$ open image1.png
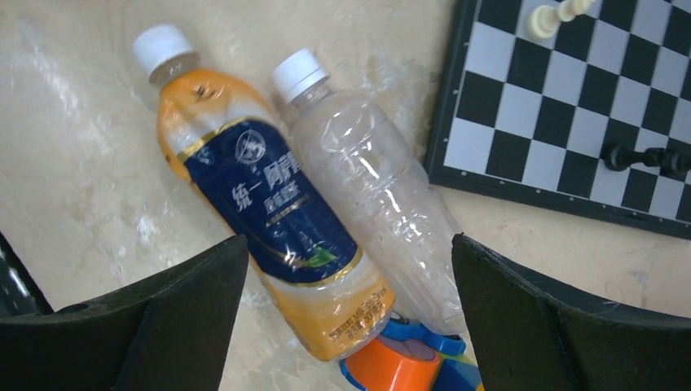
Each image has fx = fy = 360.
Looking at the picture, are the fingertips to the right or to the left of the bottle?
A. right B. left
A
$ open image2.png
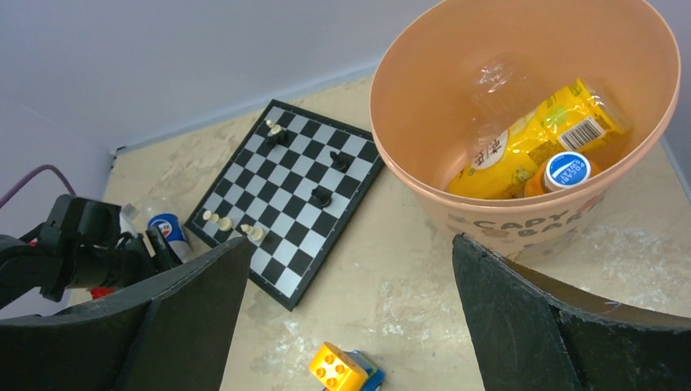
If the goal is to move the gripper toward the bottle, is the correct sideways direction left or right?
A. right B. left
A
